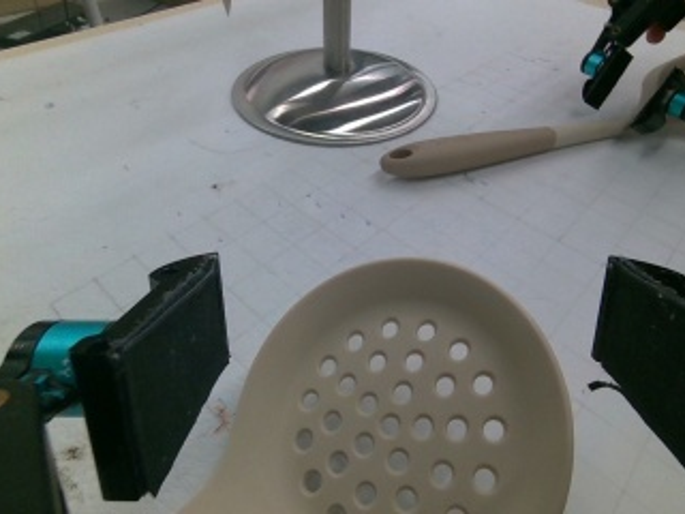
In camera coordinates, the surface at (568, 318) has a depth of 204 mm.
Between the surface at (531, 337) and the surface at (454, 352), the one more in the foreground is the surface at (531, 337).
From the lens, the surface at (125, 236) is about 236 mm away.
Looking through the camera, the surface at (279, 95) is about 329 mm away.
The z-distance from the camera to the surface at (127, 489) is 67 mm.
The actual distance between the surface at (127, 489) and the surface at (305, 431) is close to 94 mm.
